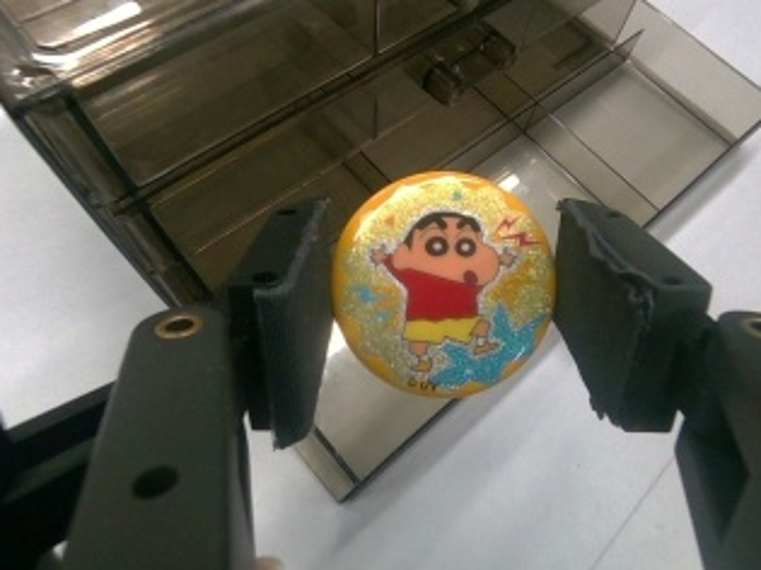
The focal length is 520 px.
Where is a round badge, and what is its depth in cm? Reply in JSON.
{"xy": [440, 259], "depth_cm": 10.3}
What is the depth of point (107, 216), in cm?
11.6
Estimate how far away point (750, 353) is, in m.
0.07
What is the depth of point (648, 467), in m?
0.17
